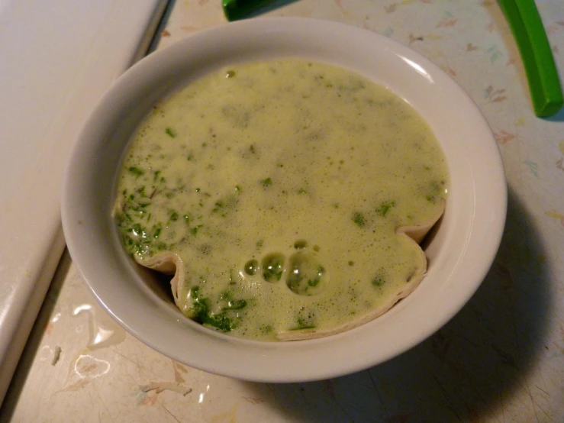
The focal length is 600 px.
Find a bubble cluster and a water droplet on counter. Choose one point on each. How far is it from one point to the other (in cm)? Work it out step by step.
Bubble cluster: at (293, 269), depth ~ 21.1 cm
Water droplet on counter: at (99, 327), depth ~ 24.9 cm
Gap in the image plane ~ 8.5 cm
Depth gap = 24.9 - 21.1 = 3.8 cm
Straight-line distance = sqrt(gap in the image plane**2 + depth gap**2) = sqrt(8.5**2 + 3.8**2) = 9.3 cm
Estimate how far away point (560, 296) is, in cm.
24.1
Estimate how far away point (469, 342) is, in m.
0.235
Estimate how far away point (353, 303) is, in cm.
20.2
